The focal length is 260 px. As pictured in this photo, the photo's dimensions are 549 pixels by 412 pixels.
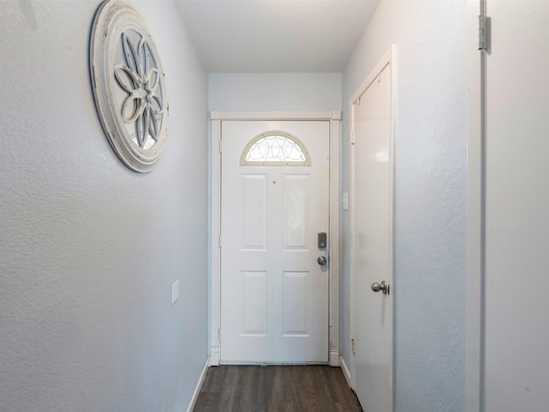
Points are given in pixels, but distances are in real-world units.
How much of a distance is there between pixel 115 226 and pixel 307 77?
1.92 metres

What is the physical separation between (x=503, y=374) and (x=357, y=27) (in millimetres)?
1782

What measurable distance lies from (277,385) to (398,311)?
3.94ft

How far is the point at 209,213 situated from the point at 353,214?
1.12 m

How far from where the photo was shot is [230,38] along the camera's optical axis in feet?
5.57

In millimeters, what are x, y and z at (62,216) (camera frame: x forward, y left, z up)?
(600, 499, -25)

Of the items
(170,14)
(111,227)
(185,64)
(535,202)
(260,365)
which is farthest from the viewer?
(260,365)

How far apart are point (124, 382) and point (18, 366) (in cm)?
47

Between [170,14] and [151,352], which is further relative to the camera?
[170,14]

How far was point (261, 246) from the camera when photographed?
2152 millimetres

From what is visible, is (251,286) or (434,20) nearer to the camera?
(434,20)

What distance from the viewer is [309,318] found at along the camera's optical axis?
2.17 m

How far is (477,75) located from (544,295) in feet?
1.82

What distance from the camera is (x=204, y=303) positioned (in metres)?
2.00

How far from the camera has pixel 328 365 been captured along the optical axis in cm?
215

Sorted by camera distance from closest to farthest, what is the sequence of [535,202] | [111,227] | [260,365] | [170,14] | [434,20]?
[535,202], [111,227], [434,20], [170,14], [260,365]

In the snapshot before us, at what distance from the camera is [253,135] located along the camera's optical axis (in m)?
2.15

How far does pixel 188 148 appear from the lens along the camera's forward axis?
1600mm

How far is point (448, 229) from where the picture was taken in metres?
0.87

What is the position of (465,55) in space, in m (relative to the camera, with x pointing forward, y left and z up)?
(0.78, -0.55, 0.44)

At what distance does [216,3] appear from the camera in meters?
1.41

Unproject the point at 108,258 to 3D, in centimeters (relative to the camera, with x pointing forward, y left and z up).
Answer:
(78, 50, -16)

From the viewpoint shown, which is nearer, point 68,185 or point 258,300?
point 68,185
